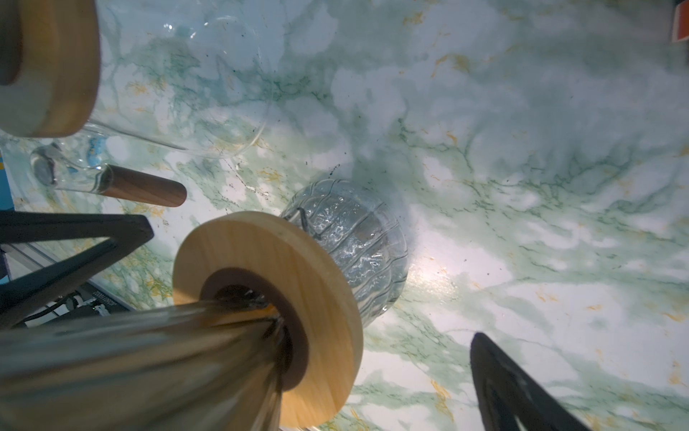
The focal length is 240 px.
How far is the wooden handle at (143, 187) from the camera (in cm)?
17.1
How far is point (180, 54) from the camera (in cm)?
21.7
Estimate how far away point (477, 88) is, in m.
0.150
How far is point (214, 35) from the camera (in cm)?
20.1
